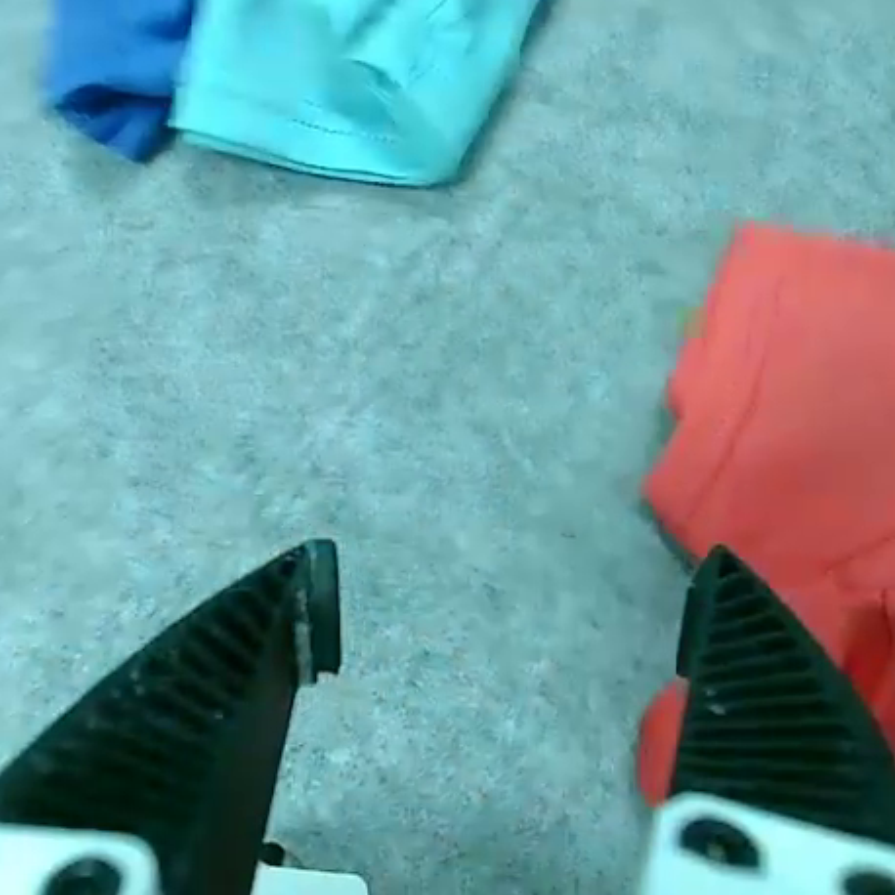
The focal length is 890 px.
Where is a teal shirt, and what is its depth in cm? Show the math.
Location: (362, 71)
Edges: (180, 74), (511, 74)
Apparent span = 511 − 180 = 331 px
Actual span ≈ 9.6 cm
Distance from the camera = focal length × actual span ÷ apparent span = 890 × 9.6 ÷ 331 = 25.8 cm
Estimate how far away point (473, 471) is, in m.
0.270
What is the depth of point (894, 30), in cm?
27.3
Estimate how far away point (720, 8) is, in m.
0.273
